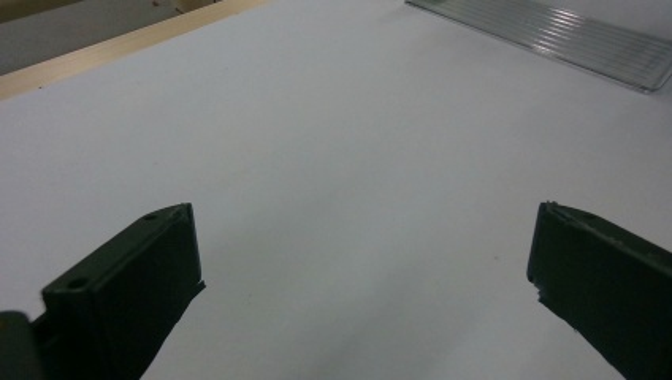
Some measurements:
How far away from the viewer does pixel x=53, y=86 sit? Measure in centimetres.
Its depth is about 30.1 centimetres.
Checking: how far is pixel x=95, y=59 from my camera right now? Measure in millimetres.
I'd estimate 363 millimetres.
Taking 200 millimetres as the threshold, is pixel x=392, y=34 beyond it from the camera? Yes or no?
yes
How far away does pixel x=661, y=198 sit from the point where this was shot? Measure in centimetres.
Approximately 21.0 centimetres.
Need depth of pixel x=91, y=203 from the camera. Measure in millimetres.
I'd estimate 217 millimetres.
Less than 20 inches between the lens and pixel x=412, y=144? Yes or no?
yes
